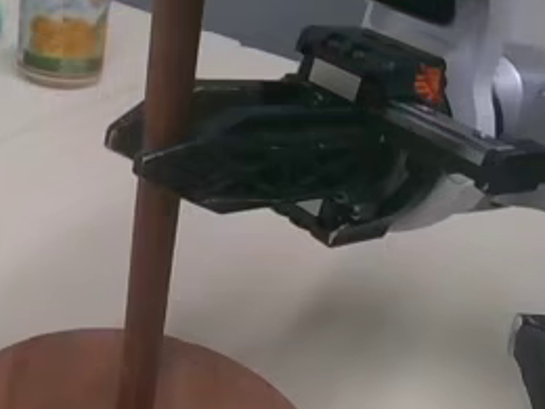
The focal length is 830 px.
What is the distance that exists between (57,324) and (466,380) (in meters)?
0.18

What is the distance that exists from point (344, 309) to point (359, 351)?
3.1 cm

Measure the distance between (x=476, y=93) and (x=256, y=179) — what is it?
0.258ft

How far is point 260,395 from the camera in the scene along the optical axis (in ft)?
1.03

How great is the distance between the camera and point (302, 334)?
374mm

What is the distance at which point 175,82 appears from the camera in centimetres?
19.9

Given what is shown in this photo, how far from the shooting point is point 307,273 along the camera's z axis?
0.42 m

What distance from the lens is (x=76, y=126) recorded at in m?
0.53

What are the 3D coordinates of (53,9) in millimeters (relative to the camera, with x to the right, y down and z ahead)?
(-146, -130, 553)

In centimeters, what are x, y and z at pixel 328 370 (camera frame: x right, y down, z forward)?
(2.3, 7.1, 35.4)

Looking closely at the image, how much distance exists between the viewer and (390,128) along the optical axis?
0.804ft

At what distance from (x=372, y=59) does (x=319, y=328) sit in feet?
0.55

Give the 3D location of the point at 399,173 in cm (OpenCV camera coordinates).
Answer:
(3.7, -0.9, 25.8)

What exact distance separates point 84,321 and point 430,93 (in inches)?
6.94

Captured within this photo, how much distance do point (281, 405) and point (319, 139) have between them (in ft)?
0.40

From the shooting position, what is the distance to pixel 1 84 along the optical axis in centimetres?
56.6

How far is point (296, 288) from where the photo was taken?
0.41 m

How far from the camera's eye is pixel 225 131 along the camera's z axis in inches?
8.41
